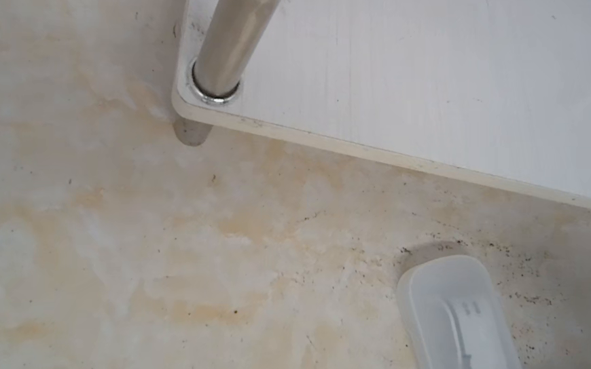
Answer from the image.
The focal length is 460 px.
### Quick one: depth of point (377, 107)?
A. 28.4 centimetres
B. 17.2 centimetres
A

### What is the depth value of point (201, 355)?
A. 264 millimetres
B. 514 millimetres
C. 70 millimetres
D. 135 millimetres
A

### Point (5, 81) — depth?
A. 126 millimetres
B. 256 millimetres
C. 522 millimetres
B

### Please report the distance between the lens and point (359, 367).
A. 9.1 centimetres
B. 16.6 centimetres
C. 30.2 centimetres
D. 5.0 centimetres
C

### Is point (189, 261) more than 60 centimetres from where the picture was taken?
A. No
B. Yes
A

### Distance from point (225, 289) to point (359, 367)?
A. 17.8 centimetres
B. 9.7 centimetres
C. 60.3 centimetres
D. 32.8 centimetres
B

